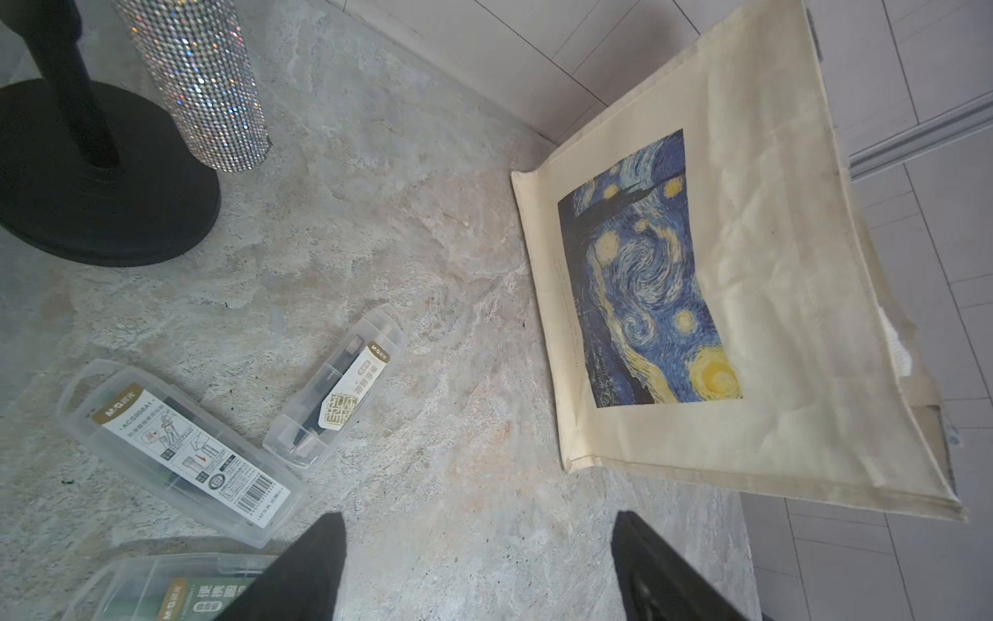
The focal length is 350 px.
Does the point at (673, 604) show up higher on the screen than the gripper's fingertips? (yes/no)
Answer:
No.
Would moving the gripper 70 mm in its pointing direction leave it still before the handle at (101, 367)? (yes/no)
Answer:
Yes.
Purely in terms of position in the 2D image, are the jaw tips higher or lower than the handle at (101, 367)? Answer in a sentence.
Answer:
In the 2D image, the jaw tips appear lower than the handle at (101, 367).
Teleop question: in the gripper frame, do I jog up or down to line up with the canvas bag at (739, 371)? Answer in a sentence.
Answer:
Move the gripper down.
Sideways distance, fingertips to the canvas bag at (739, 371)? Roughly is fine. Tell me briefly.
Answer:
Should be 194 mm right.
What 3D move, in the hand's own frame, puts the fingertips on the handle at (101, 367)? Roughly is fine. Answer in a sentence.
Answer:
It's 224 mm left, 24 mm down and 110 mm forward in the gripper's frame.
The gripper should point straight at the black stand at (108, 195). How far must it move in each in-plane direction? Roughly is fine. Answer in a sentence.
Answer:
It needs 228 mm left and 60 mm up.
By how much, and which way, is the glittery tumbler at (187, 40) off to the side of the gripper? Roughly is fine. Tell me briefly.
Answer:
From here, 111 mm left.
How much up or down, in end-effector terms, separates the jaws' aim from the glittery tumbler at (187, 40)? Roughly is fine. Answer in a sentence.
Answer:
It's 119 mm up.
